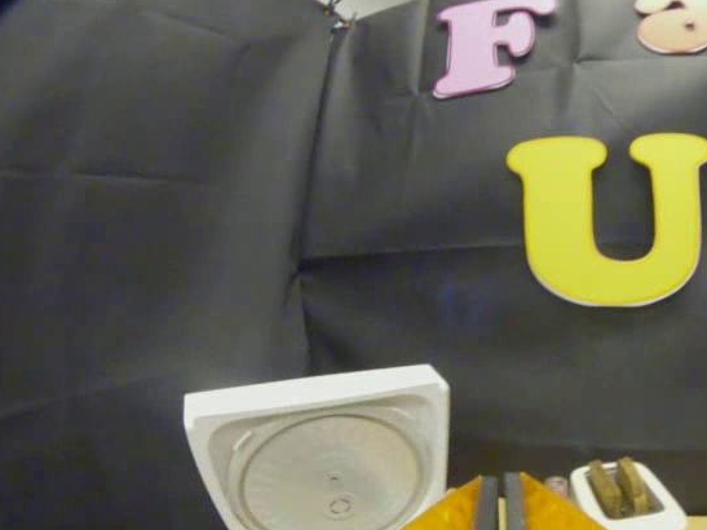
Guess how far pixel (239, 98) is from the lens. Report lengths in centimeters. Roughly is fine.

86 centimeters, roughly.

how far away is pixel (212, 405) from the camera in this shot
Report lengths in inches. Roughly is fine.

Its depth is about 12 inches.

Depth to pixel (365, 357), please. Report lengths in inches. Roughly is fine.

It's 36 inches away.

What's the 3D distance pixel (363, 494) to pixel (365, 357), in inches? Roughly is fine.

About 21 inches, straight-line.

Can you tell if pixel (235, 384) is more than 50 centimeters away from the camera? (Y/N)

Y.

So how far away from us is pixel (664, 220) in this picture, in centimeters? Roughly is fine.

The camera is 53 centimeters from pixel (664, 220).

